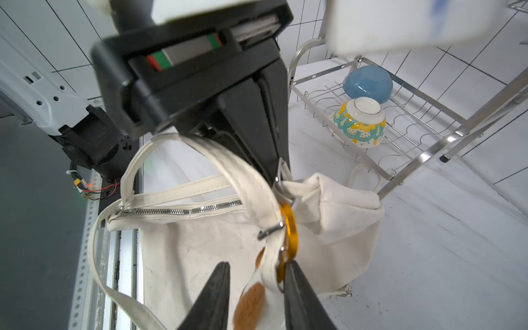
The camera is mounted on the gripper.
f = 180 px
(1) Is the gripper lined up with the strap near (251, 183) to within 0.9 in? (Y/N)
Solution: N
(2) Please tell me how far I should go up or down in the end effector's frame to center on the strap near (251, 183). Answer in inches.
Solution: 1.5 in up
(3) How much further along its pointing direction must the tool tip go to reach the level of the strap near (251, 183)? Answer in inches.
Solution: around 0.6 in
